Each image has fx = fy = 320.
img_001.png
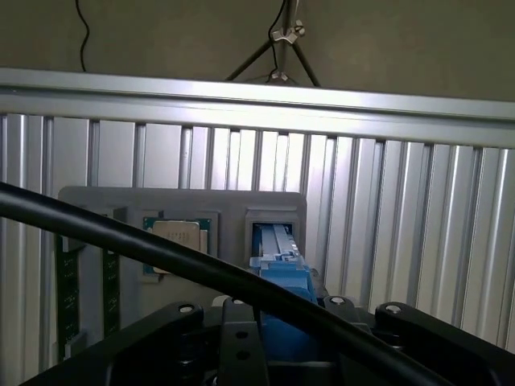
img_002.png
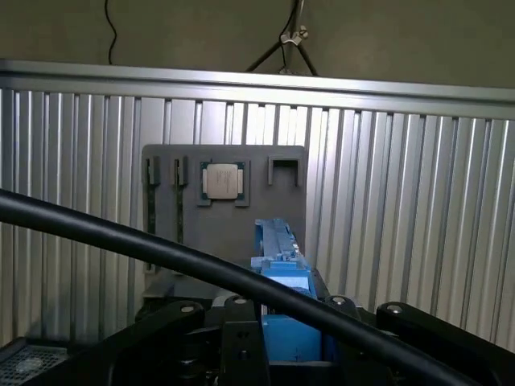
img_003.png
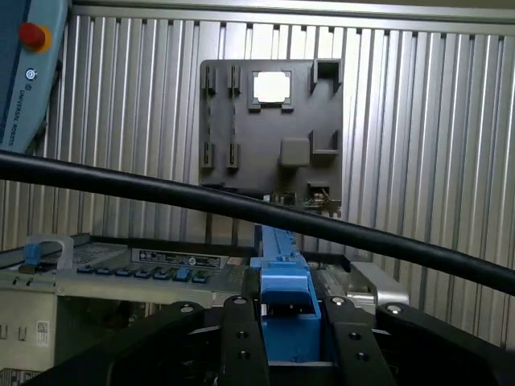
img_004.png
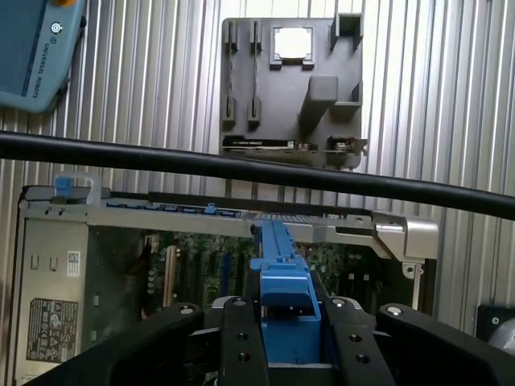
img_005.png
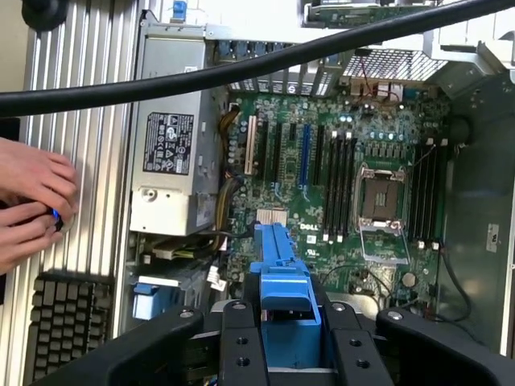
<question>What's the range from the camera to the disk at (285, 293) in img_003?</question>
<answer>4.5 in</answer>
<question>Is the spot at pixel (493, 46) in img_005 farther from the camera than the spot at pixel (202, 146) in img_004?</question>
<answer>no</answer>
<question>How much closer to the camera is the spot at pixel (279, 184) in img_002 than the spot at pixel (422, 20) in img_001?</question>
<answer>28.6 in</answer>
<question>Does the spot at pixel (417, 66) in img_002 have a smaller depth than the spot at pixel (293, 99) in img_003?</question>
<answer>no</answer>
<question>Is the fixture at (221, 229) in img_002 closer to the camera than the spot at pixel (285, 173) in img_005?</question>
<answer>yes</answer>
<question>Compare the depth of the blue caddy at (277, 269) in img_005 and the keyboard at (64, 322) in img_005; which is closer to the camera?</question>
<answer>the blue caddy</answer>
